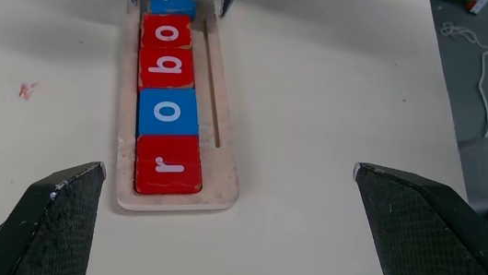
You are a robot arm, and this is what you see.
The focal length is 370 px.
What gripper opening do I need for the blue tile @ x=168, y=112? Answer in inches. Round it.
Approx. 1 inch
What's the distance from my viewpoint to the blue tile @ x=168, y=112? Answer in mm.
Approx. 192 millimeters
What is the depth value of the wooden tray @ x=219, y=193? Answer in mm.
Approx. 178 millimeters
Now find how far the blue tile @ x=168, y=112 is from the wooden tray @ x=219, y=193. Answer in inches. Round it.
Approx. 2 inches
